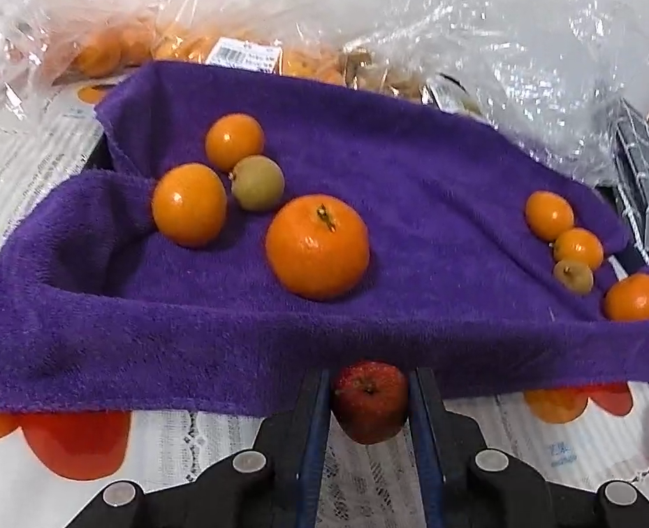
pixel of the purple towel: (x=281, y=350)
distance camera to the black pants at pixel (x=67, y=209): Black pants not found.
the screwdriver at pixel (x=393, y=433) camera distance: Can't see any screwdriver.
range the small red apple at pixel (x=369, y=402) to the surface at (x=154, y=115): 20.0 centimetres.
